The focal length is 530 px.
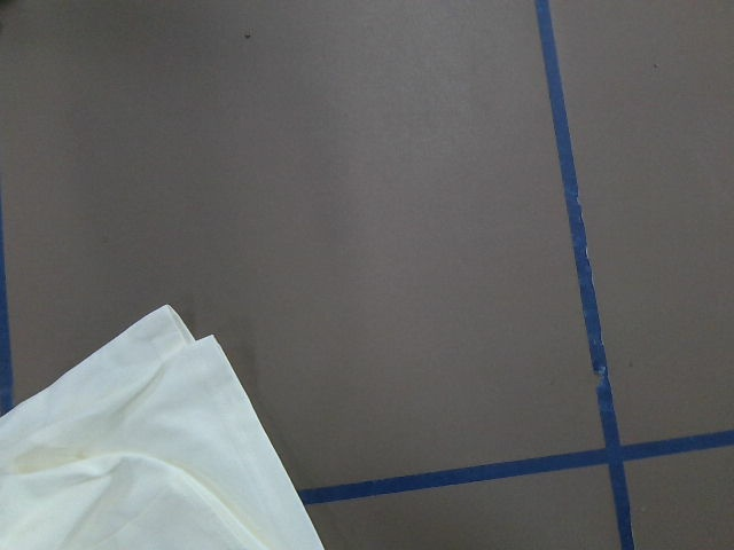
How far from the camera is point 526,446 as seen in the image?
13.78 inches

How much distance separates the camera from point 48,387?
0.343 meters

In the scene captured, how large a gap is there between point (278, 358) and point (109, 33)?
0.854ft

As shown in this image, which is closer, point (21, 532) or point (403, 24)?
point (21, 532)

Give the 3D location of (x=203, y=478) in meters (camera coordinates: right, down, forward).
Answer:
(-0.103, 0.129, 0.333)

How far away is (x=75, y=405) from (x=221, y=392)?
9.3 centimetres

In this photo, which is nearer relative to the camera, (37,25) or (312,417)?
(312,417)

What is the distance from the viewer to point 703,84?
38.0 centimetres

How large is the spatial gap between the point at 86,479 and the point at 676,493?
0.381 meters

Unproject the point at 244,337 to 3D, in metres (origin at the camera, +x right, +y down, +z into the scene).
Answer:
(-0.083, 0.043, 0.356)

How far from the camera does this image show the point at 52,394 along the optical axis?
0.341 metres

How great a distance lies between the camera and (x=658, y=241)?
0.367m

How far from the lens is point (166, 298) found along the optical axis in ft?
1.173

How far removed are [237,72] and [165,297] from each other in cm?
16.5

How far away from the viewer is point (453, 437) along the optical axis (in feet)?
1.148

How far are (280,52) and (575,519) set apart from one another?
0.376 m

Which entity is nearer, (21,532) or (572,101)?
(21,532)

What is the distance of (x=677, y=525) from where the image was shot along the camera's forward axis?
346mm

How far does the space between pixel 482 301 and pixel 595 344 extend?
0.081 metres

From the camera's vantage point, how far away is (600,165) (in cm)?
37.2

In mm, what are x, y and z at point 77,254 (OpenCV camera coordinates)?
(-197, -12, 359)
